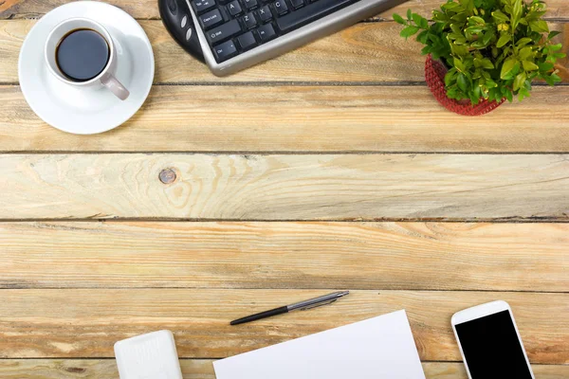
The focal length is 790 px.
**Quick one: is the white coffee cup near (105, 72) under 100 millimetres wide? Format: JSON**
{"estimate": true}

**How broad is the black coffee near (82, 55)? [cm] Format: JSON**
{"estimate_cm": 5.8}

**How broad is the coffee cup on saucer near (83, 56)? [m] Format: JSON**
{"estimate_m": 0.073}

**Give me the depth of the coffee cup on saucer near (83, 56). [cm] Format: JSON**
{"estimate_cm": 85.4}

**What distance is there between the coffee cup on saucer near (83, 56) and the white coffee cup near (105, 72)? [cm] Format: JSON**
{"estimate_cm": 4.1}

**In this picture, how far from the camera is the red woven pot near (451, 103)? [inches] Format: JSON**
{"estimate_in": 34.0}

